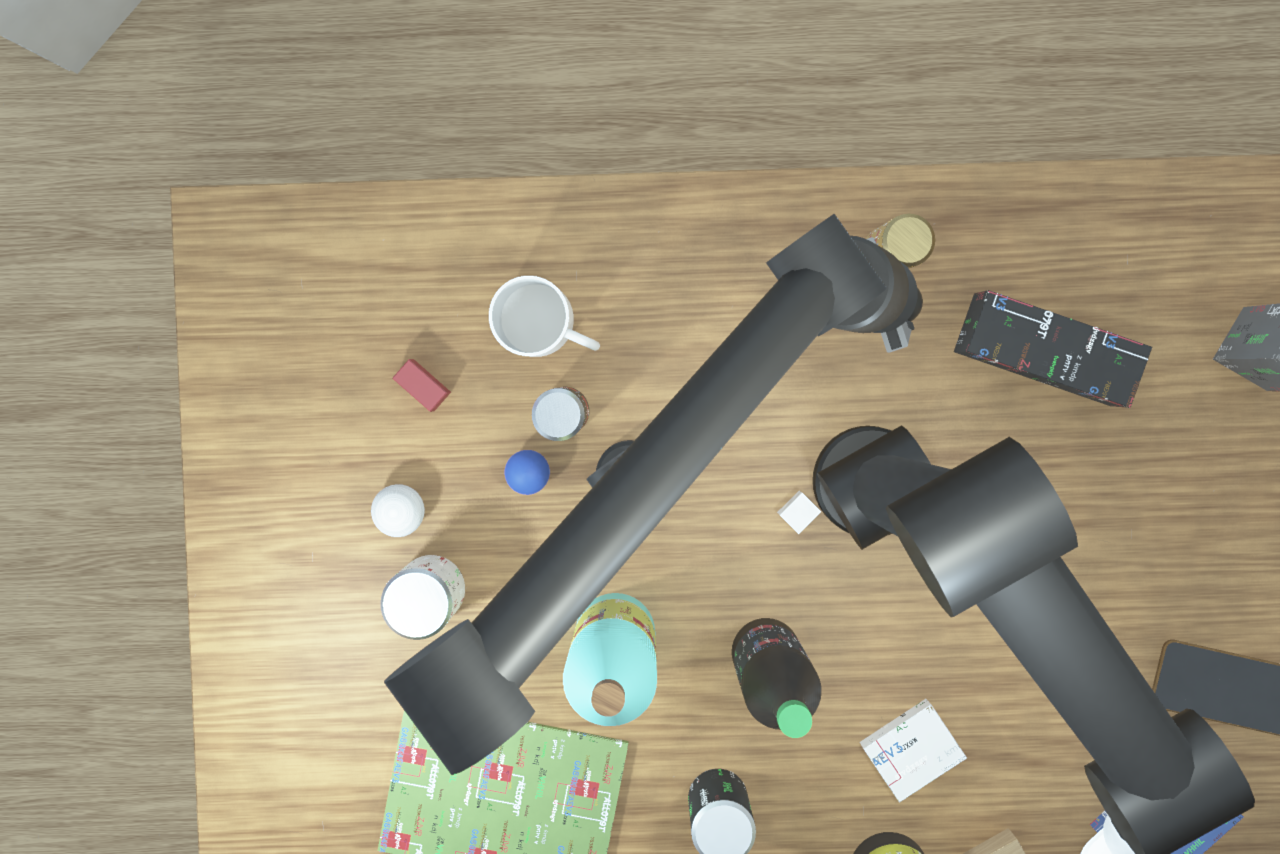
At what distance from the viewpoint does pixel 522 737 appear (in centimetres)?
153.0

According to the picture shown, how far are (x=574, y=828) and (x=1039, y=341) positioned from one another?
0.728 metres

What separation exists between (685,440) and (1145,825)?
0.575 metres

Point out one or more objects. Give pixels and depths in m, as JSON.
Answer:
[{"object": "mug", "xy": [533, 318], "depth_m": 1.516}, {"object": "block", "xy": [798, 512], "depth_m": 1.498}]

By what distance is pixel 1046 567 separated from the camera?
38.58 inches

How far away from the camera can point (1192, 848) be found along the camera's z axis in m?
1.464

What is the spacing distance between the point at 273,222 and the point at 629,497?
2.840 ft

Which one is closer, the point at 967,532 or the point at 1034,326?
the point at 967,532

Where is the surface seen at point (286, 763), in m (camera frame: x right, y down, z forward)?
(-0.392, 0.374, 1.542)

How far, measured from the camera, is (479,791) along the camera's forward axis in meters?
1.532

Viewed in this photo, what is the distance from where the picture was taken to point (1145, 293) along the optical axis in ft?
4.976

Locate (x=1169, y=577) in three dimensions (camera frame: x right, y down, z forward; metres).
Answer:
(0.583, 0.166, 1.530)

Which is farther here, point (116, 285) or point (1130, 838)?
point (116, 285)

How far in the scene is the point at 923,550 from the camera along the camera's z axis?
3.097 ft

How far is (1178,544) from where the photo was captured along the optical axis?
152.8cm

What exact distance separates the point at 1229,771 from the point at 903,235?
578 mm

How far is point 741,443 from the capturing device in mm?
1525
